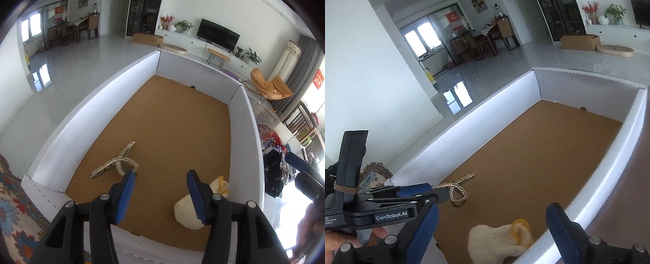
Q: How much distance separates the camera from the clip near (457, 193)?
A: Around 29.7 centimeters.
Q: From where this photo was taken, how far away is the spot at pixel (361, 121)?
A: It's about 155.0 centimeters away.
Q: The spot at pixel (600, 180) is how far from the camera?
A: Around 12.6 centimeters.
